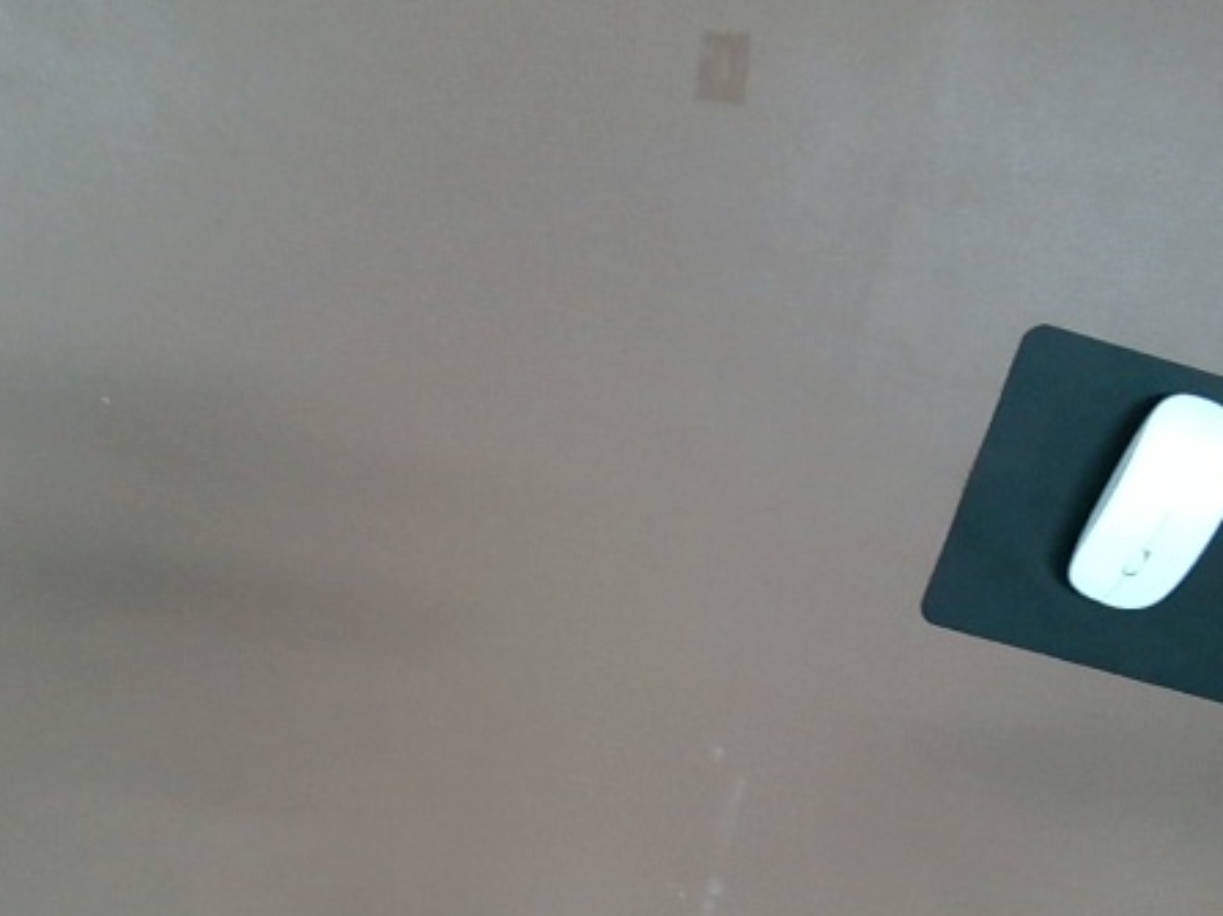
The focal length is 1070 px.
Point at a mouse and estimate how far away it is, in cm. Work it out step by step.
Position in the image: (1164, 503)
Endpoints: (1109, 603), (1218, 404)
Span in pixels = √((1218 - 1109)² + (603 - 404)²) = 227 px
Actual span ≈ 11.0 cm
Depth = focal length × actual span / span in pixels = 1070 × 11.0 / 227 = 51.9 cm
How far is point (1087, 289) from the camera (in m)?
0.521
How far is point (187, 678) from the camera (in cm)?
59.0
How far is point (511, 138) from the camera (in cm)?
50.5
